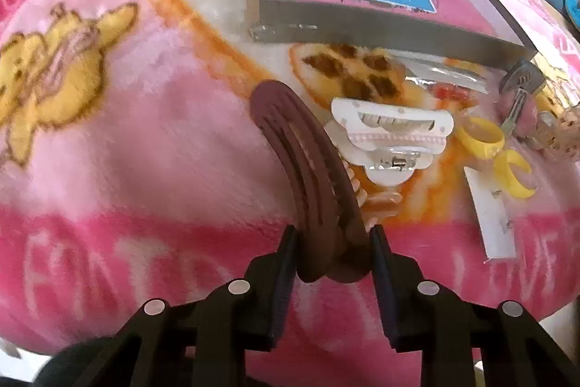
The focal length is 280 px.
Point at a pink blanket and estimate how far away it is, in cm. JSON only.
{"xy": [124, 179], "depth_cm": 12.0}
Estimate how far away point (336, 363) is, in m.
0.116
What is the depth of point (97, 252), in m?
0.100
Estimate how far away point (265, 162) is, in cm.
14.8
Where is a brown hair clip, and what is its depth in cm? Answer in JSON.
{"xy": [333, 246], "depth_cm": 11.3}
